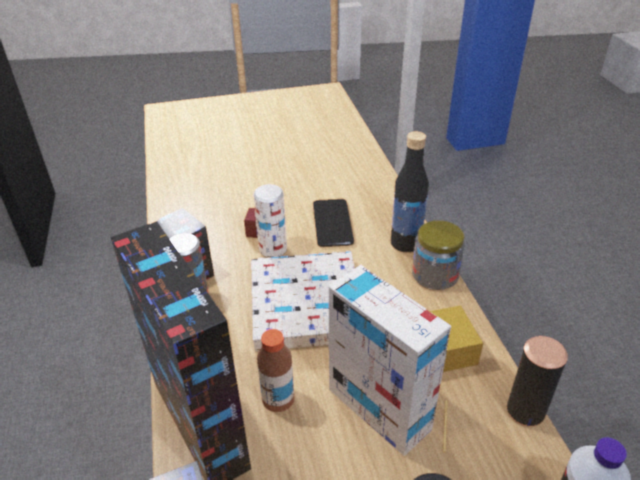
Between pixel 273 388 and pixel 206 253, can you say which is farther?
pixel 206 253

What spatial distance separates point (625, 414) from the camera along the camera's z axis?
1.79m

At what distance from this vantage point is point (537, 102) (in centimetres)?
337.7

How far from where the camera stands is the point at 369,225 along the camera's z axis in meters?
1.19

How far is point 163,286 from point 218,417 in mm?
167

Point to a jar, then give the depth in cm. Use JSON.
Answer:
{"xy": [438, 255], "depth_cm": 99.0}

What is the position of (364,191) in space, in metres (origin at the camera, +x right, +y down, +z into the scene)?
(0.095, -0.104, 1.279)

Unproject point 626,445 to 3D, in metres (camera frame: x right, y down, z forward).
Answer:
(0.878, 0.589, 1.707)

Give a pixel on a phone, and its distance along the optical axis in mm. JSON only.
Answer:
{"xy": [332, 223], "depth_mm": 1180}

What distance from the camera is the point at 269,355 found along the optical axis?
0.79 m

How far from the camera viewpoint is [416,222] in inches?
42.42

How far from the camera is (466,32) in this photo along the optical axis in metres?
2.67

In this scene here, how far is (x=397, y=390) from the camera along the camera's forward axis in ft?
2.40

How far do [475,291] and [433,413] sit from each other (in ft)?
4.82

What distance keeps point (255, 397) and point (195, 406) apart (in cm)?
23.1

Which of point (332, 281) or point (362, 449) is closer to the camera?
point (362, 449)

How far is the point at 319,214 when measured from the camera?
1.20 metres

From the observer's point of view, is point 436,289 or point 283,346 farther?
point 436,289

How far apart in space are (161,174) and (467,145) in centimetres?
198.4
